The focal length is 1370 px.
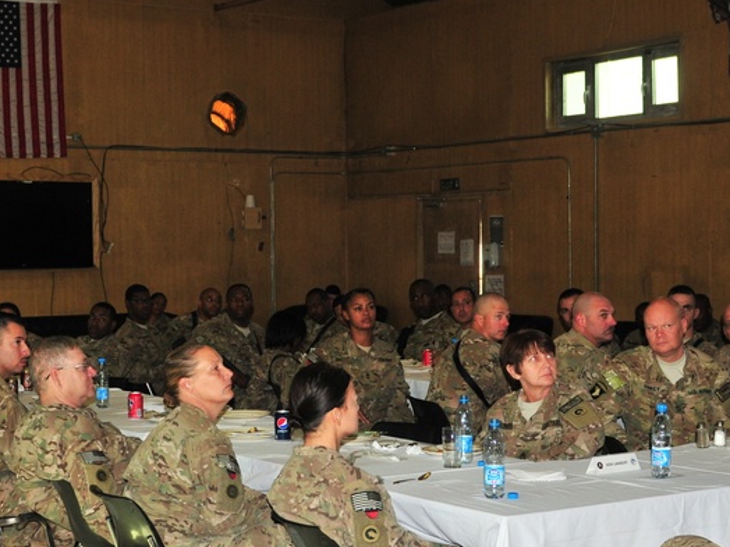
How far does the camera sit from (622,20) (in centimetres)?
1378

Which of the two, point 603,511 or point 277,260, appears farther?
point 277,260

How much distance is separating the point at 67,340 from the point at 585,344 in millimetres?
2569

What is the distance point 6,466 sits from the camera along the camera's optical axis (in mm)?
6456

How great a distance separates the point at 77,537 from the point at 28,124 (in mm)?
10378

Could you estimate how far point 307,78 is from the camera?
56.6 ft

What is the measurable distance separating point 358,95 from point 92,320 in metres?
5.86

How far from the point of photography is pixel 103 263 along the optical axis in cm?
1573

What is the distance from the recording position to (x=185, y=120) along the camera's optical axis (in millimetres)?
16389

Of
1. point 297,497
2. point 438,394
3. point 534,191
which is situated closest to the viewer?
point 297,497

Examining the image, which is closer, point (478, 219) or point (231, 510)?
point (231, 510)

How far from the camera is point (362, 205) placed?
682 inches

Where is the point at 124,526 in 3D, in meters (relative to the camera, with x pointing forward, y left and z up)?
(4.71, 0.84, -0.88)

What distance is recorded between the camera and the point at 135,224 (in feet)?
52.4

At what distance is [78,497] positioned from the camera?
539 cm

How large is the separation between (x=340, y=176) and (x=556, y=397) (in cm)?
1207

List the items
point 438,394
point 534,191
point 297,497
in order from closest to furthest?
point 297,497, point 438,394, point 534,191

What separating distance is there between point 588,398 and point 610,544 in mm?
1286

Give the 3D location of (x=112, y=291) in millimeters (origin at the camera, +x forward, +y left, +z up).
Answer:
(15801, 2944, -210)

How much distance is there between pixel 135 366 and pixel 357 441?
6461mm

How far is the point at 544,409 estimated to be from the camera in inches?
221

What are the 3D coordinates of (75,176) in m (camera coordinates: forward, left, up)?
(15.51, 3.30, 1.11)
